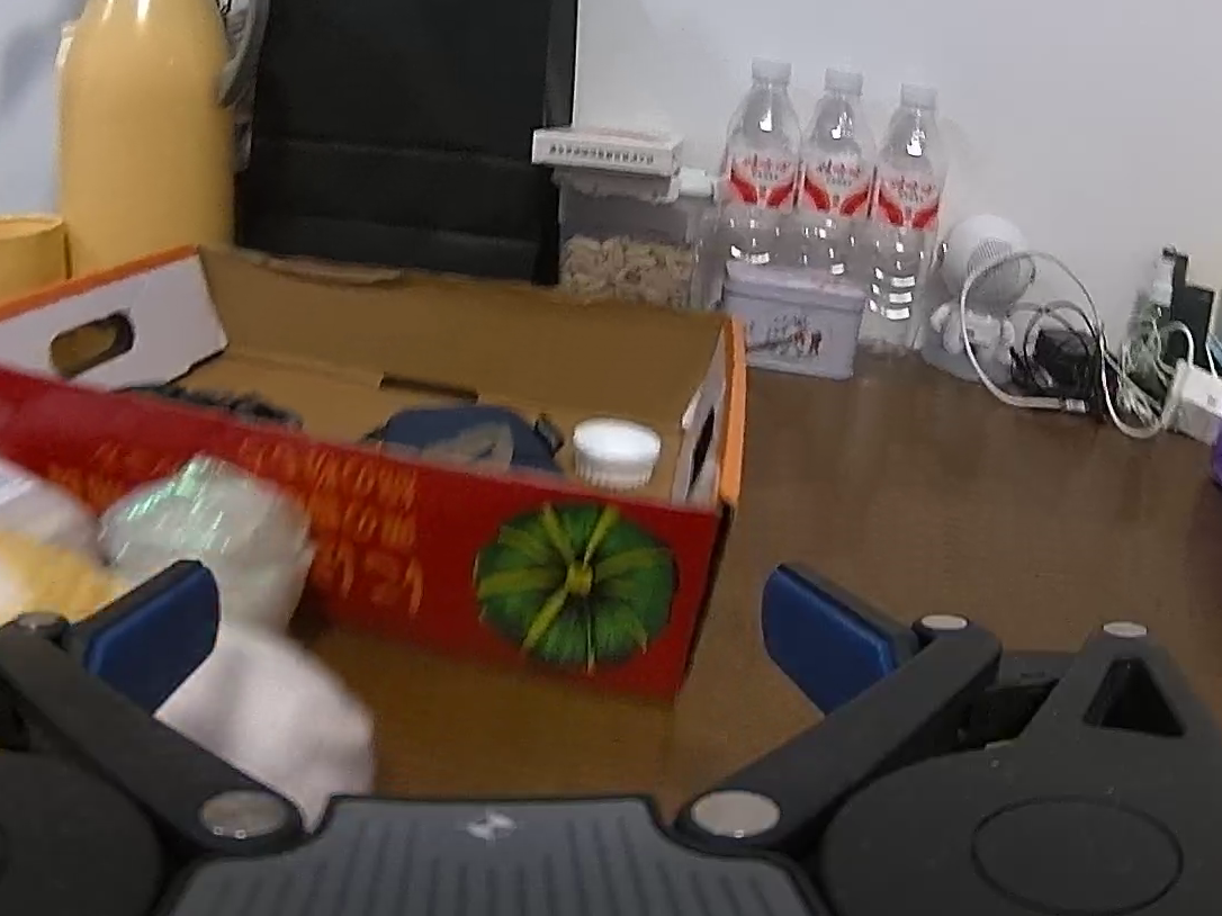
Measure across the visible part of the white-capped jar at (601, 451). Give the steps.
Physical size ≈ 4.1 cm
Endpoints: (570, 446), (658, 461)
Size in the image = √((658 - 570)² + (461 - 446)²) = 89 px
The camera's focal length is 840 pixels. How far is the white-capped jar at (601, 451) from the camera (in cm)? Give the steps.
Distance from the camera = focal length · physical size / size in the image = 840 · 4.1 / 89 = 38.7 cm
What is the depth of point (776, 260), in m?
0.639
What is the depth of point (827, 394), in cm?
53.7
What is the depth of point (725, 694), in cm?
24.7
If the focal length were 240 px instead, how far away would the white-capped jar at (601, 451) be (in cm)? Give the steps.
Distance from the camera = focal length · physical size / size in the image = 240 · 4.1 / 89 = 11.1 cm
